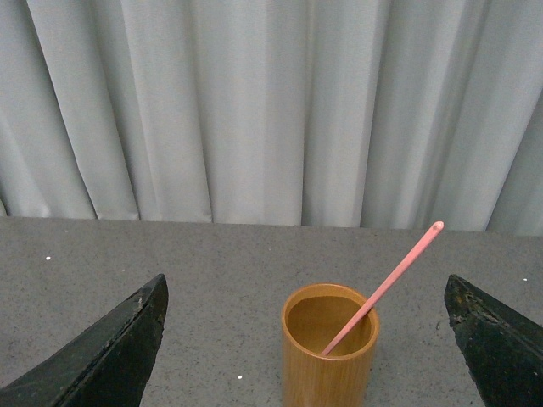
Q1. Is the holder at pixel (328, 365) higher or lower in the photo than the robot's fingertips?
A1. The holder at pixel (328, 365) is lower in the photo.

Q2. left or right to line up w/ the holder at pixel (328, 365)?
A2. That's right.

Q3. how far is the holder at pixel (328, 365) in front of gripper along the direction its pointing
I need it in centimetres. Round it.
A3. About 9 centimetres, forward only.

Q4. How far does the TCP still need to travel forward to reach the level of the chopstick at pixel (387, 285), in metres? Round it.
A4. The chopstick at pixel (387, 285): 0.13 metres.

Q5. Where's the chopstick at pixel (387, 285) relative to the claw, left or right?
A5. The answer is right.

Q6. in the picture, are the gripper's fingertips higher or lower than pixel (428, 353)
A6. In the picture, the gripper's fingertips appear higher than pixel (428, 353).

